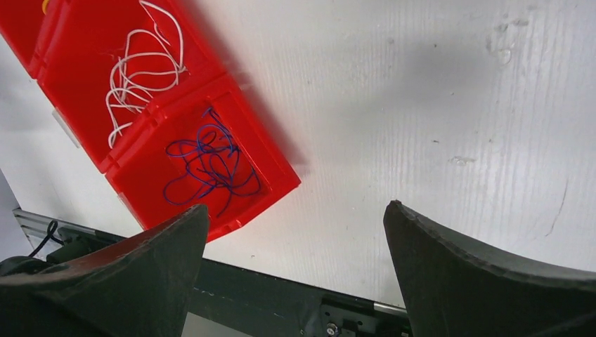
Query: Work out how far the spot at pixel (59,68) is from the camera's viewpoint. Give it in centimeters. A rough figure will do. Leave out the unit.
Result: 31
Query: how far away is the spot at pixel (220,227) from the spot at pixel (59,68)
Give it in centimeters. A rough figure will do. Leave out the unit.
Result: 24
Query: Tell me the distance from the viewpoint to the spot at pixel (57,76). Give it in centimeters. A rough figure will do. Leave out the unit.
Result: 31
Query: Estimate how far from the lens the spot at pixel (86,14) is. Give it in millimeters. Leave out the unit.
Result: 266
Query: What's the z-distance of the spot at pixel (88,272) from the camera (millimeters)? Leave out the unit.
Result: 68
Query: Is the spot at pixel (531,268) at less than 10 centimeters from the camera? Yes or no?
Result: yes
